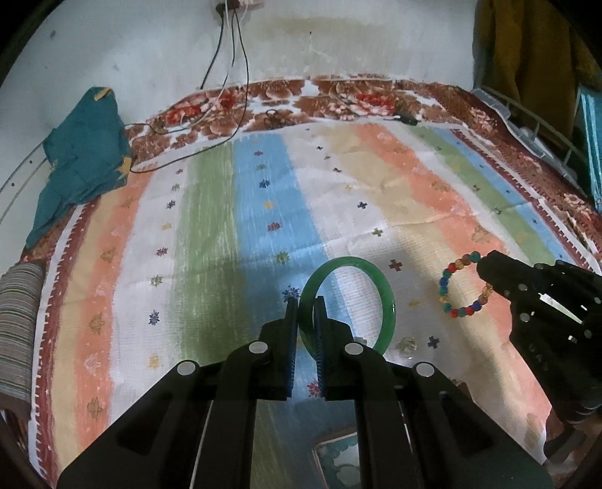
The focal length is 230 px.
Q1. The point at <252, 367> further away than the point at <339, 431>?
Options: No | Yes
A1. No

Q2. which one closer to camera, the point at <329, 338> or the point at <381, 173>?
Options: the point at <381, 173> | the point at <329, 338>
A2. the point at <329, 338>

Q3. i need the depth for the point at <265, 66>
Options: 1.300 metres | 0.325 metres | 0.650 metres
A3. 0.650 metres

